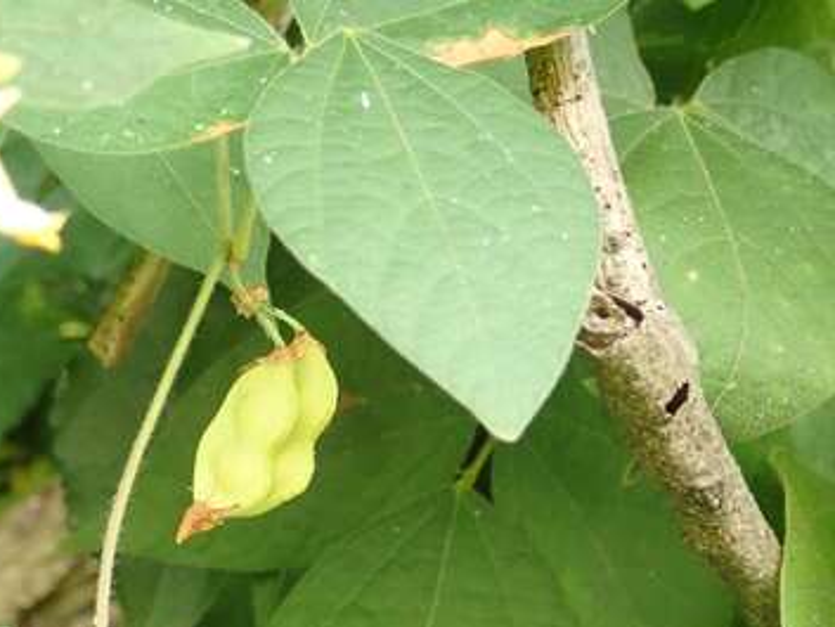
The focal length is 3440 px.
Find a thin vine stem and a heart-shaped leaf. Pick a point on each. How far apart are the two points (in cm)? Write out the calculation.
Thin vine stem: pixel (138, 457), depth ≈ 29.3 cm
Heart-shaped leaf: pixel (431, 216), depth ≈ 27.1 cm
Difference in the image plane ≈ 3.1 cm
Depth difference = 29.3 - 27.1 = 2.2 cm
Distance = √(difference in the image plane² + depth difference²) = √(3.1² + 2.2²) = 3.8 cm
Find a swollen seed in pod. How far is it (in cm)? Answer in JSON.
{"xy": [263, 436], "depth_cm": 29.4}
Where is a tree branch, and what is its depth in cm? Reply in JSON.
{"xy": [656, 358], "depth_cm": 30.0}
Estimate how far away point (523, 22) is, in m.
0.294
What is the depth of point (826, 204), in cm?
32.3
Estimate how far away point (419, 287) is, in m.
0.263
